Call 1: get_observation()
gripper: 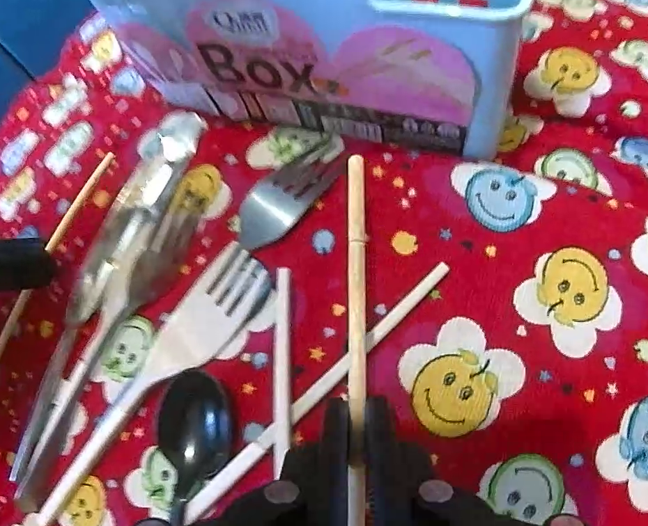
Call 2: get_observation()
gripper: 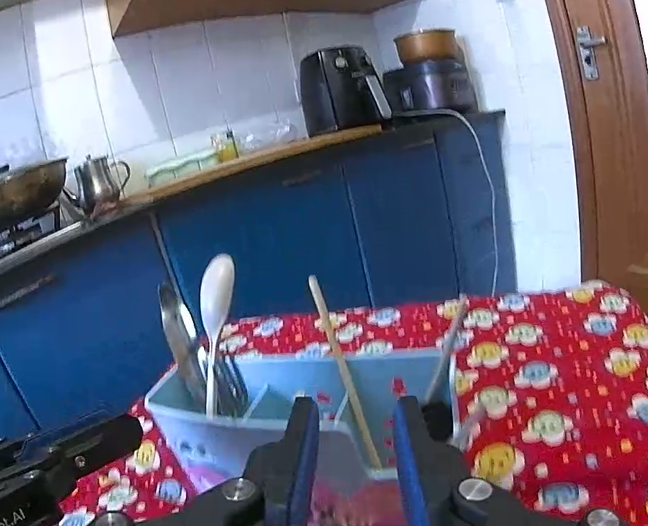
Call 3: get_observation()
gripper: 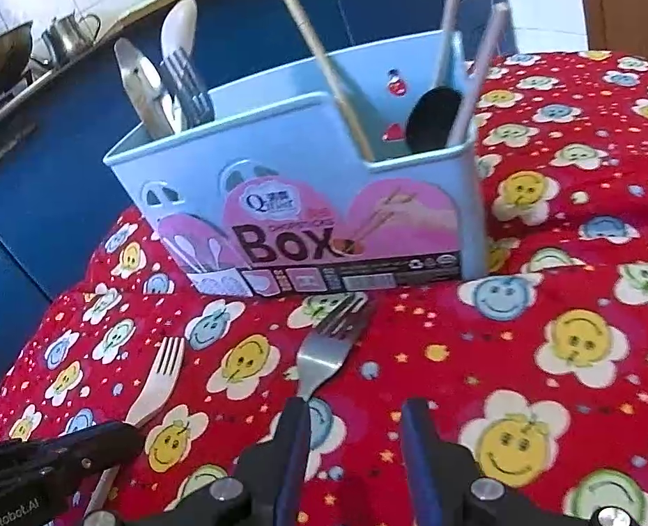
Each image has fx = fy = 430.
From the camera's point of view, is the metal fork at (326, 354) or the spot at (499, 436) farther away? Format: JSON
{"value": "metal fork at (326, 354)"}
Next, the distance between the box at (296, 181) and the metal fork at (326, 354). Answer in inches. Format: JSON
{"value_in": 3.1}
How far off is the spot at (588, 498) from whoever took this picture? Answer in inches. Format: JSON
{"value_in": 4.1}
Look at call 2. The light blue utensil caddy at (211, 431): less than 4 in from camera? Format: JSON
{"value": false}
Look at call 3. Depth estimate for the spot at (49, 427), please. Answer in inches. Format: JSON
{"value_in": 9.2}
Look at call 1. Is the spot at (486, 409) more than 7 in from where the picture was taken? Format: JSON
{"value": false}
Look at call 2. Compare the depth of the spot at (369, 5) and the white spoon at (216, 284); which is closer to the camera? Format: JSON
{"value": "white spoon at (216, 284)"}
